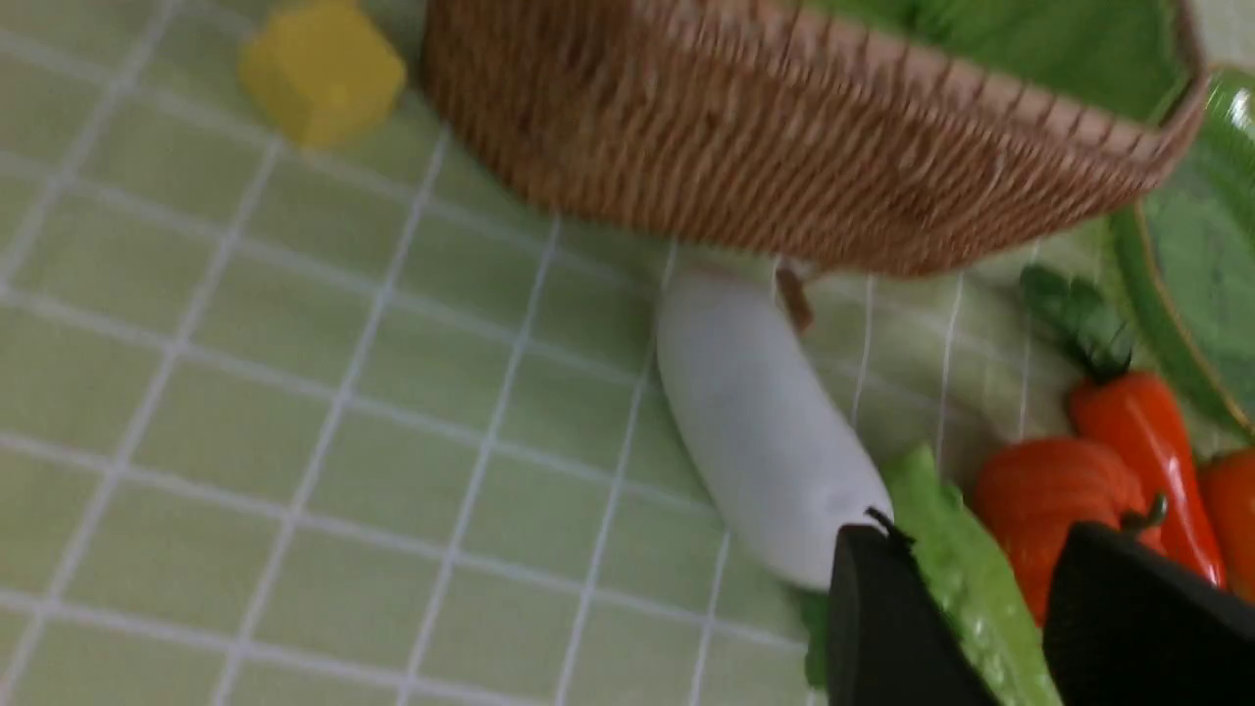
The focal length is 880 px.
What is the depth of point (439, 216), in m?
0.303
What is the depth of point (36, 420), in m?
0.231
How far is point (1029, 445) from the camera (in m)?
0.375
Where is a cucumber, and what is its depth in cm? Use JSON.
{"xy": [955, 560], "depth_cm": 31.3}
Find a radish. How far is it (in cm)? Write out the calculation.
Location: (754, 431)
Endpoints: (686, 449), (821, 386)
Apparent span = √((821 − 686)² + (449 − 386)²) = 149 px
Real span ≈ 5.2 cm
Depth = focal length × real span ÷ apparent span = 880 × 5.2 ÷ 149 = 30.7 cm
